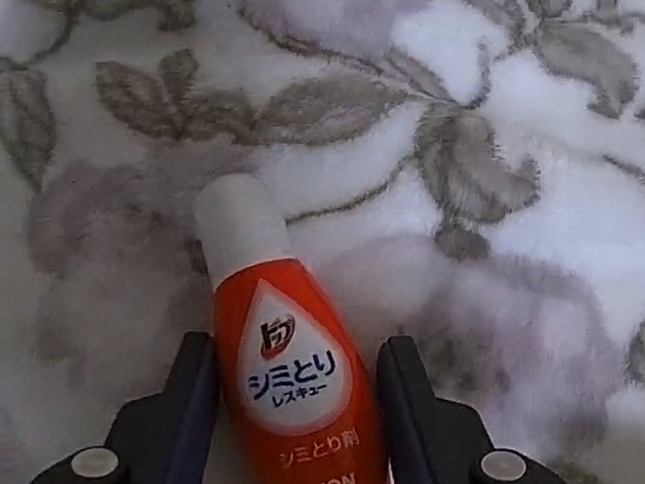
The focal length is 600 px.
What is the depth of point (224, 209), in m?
0.132
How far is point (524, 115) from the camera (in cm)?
15.1
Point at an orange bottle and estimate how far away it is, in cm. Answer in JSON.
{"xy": [293, 375], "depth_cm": 10.7}
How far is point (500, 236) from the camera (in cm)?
13.8
